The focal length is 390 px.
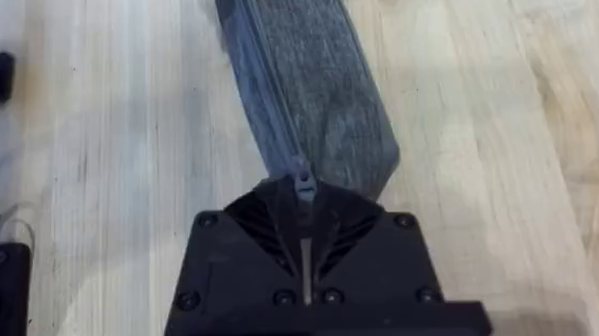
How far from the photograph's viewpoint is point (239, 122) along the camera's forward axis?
290mm

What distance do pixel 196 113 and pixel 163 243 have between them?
0.100 m

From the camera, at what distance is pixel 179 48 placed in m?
0.313

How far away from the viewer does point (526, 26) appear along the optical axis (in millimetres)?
264

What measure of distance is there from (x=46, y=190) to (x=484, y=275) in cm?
32.5

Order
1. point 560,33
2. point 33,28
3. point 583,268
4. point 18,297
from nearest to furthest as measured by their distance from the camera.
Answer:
point 583,268 → point 560,33 → point 18,297 → point 33,28

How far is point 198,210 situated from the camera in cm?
28.1

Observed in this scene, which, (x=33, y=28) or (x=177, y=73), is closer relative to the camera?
(x=177, y=73)

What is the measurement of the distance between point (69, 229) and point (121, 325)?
85 mm

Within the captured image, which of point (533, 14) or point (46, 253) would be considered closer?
point (533, 14)

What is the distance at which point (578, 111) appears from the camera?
9.68 inches

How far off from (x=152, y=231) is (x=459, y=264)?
0.212 metres

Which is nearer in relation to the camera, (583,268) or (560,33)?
(583,268)

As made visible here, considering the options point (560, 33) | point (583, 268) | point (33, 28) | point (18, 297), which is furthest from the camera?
point (33, 28)

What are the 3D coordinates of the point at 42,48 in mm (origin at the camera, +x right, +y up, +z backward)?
(-225, 105, -340)

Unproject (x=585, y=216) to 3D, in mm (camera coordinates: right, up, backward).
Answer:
(174, -29, -233)

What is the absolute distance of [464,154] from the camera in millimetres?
254

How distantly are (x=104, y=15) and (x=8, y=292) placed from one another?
233 millimetres

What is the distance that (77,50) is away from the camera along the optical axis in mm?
332

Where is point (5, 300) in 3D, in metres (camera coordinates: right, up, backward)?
(-0.212, -0.096, -0.283)

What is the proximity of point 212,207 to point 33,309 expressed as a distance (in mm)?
154

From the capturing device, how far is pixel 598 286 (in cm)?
22.4

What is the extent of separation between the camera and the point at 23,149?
0.321 metres
